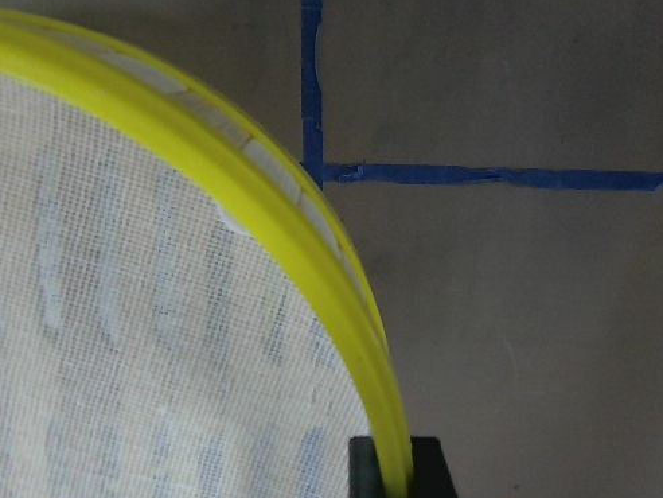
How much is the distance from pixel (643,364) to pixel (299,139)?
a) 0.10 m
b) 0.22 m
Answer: b) 0.22 m
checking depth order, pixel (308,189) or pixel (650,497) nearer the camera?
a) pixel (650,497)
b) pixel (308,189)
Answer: b) pixel (308,189)
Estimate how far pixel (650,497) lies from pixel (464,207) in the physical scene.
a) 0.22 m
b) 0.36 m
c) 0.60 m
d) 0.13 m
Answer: a) 0.22 m
